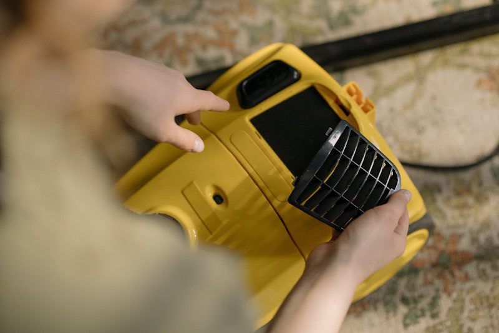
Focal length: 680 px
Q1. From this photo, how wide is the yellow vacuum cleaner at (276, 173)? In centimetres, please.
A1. 29.0cm

